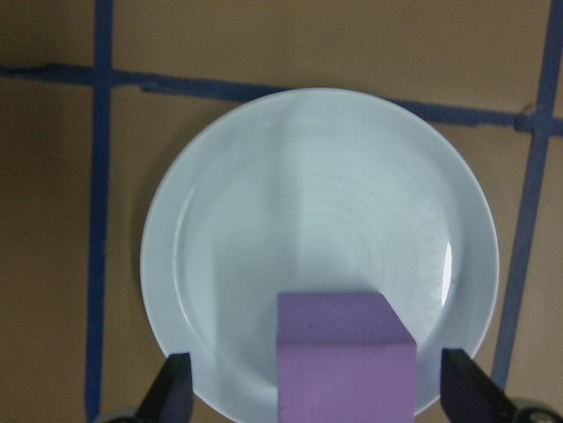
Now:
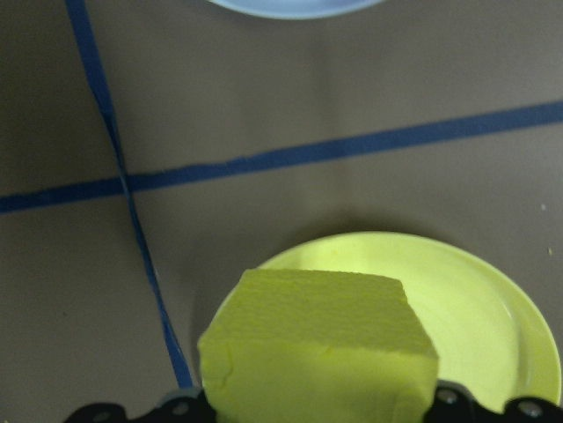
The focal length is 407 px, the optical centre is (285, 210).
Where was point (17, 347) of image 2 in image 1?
out of view
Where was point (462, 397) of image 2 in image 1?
on the gripper
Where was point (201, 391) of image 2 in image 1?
on the gripper
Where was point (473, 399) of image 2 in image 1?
on the gripper
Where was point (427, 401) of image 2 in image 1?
on the gripper
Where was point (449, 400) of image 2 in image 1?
on the gripper
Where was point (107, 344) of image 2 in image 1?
out of view
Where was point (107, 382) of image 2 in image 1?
out of view
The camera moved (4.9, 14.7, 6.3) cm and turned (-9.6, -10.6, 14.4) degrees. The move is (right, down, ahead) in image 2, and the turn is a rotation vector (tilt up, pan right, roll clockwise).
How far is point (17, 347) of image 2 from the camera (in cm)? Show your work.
Same point in image 1: out of view, so can't triangulate
Depth by eye ≈ 27.4 cm
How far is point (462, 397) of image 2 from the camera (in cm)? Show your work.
Same point in image 1: it moves with the camera, so can't triangulate
Depth by eye ≈ 10.9 cm
